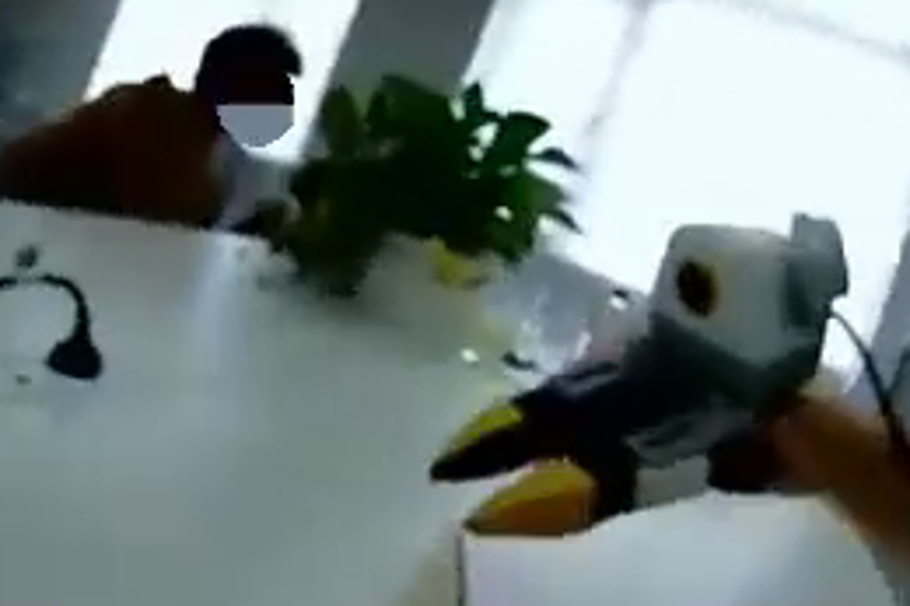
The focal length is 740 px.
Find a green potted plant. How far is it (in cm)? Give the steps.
Pixel: (432, 173)
Opposite edges: (292, 187), (565, 187)
Apparent size = 565 - 292 = 273 px
True size ≈ 39.9 cm
Distance from the camera = focal length * true size / apparent size = 740 * 39.9 / 273 = 108.2 cm
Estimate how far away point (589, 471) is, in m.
0.28
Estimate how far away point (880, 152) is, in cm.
214.6
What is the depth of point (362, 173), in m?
1.00
